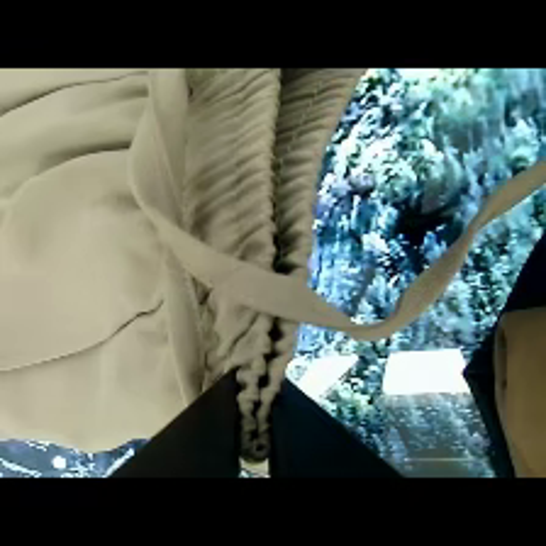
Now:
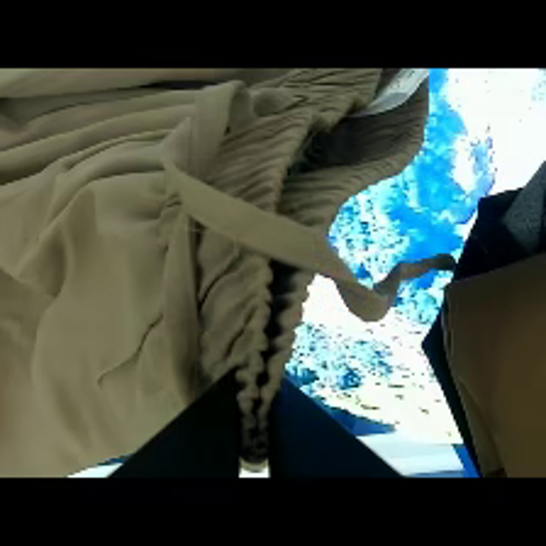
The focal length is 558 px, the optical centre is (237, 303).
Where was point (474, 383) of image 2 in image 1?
[534, 452]
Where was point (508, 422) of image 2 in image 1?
out of view
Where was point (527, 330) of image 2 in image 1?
out of view
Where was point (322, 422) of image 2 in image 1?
on the gripper
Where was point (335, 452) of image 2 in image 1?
on the gripper
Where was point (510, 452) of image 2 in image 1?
out of view
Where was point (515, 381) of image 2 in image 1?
out of view
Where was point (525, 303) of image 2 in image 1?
out of view
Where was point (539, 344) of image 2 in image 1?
out of view
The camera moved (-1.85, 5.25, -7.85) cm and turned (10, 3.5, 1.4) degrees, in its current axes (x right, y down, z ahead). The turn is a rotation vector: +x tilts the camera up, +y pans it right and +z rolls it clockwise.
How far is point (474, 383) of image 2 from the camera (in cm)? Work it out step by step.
Match in image 1: (534, 452)
Lens distortion: small
Without the rotation = (534, 452) rotated by (-10, -3.5, -1.4) degrees = (513, 549)
Parallax in y = 549 - 383 = 166 px
Pixels from centre = 549 - 303 = 246 px
Depth = (focal length × move down - pixels from centre × move ahead) / parallax = (558 × 5.25 - 246 × (-7.85)) / 166 = (2929.5 - (-1931.1)) / 166 = 4860.6 / 166 = 29.3 cm
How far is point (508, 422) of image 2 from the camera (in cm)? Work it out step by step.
Match in image 1: out of view, so can't triangulate
Depth by eye ≈ 29.1 cm
